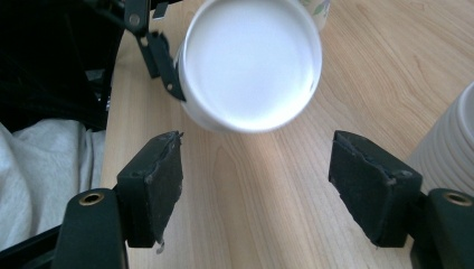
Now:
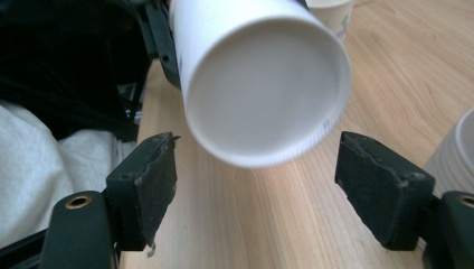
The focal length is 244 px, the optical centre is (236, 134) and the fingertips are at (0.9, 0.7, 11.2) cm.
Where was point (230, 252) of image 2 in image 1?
[211, 247]
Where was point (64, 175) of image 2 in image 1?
[15, 172]
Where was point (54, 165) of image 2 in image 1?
[2, 161]
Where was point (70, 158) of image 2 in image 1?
[27, 152]
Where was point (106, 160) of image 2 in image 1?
[71, 153]
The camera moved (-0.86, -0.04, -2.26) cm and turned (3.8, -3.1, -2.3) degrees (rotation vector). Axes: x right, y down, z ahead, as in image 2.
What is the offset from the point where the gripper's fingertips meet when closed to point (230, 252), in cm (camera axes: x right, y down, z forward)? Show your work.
Same point in image 1: (211, 247)
Lens distortion: small
Without the rotation = (211, 247) rotated by (-3.8, 3.1, 2.3) degrees = (219, 266)
Parallax in y = 266 - 252 = 14 px
Pixels from centre = 266 - 134 = 132 px
Depth = (focal length * move down - pixels from centre * move ahead) / parallax = (244 * (-0.04) - 132 * (-2.26)) / 14 = (-9.76 - (-298.32)) / 14 = 288.56 / 14 = 20.6 cm
Right of the camera = (x - centre x) * depth / focal length = (230 - 236) * 20.6 / 244 = -0.5 cm
Down from the camera = (y - centre y) * depth / focal length = (252 - 134) * 20.6 / 244 = 10.0 cm
From the fingertips = (right, down, depth) - fingertips = (-0.5, 10.0, 20.6) - (0.9, 0.7, 11.2) = (-1.4, 9.3, 9.4) cm
Would closing now pinch that exact spot? no
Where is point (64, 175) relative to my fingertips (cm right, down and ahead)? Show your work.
Same point in image 1: (15, 172)
Lens distortion: small
Without the rotation = (15, 172) rotated by (-3.8, 3.1, 2.3) degrees = (34, 178)
Parallax in x = 34 - 64 = -30 px
Pixels from centre = 34 - 236 = -202 px
Depth = (focal length * move right - pixels from centre * move ahead) / parallax = (244 * (-0.86) - (-202) * (-2.26)) / (-30) = (-209.84 - 456.52) / (-30) = -666.36 / (-30) = 22.2 cm
Right of the camera: about -15.9 cm
Down from the camera: about 3.8 cm
From the fingertips = (right, down, depth) - fingertips = (-15.9, 3.8, 22.2) - (0.9, 0.7, 11.2) = (-16.8, 3.1, 11.0) cm
Would closing now pinch that exact spot? no
